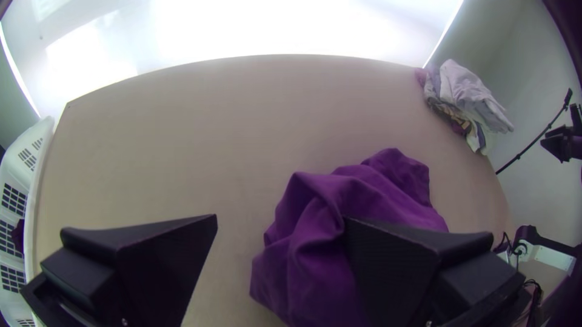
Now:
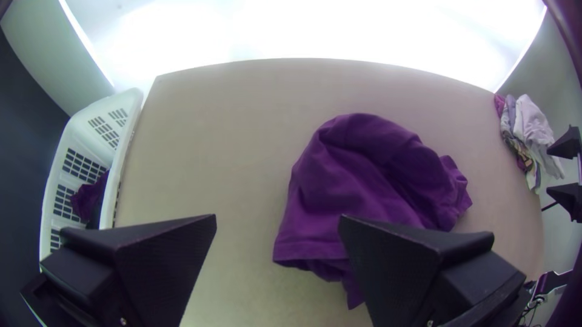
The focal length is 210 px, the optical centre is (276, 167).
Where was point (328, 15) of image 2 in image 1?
[225, 20]
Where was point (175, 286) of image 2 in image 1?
on the gripper
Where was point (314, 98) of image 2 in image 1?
[192, 98]
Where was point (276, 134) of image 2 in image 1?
[152, 139]
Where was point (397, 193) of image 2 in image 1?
moved
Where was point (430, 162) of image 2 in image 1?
moved
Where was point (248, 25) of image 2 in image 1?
[149, 43]
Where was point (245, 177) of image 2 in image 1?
[123, 185]
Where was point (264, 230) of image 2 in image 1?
hidden
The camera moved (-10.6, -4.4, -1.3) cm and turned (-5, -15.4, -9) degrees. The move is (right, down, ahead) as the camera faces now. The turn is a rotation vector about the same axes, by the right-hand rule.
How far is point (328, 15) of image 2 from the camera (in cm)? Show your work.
Same point in image 1: (225, 20)
Lens distortion: too large to triangulate
Depth ≈ 50.9 cm
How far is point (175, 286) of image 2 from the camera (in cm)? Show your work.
Same point in image 1: it moves with the camera, so can't triangulate
Depth ≈ 6.5 cm
